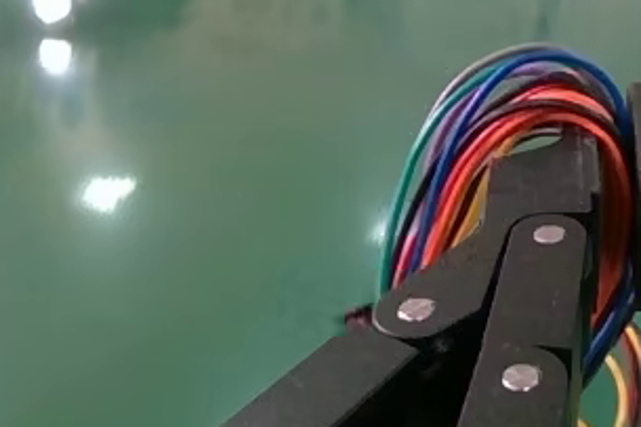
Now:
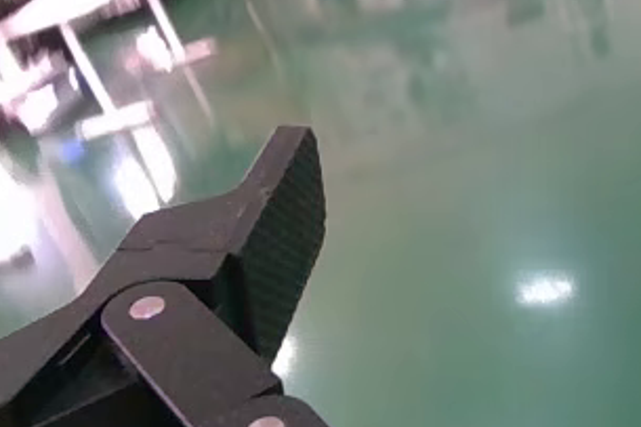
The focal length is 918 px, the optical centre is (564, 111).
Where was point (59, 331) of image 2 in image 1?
on the gripper
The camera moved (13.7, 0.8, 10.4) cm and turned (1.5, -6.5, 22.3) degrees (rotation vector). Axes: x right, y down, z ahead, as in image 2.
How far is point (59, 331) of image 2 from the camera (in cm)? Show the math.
In image 1: it moves with the camera, so can't triangulate
Depth ≈ 10.3 cm
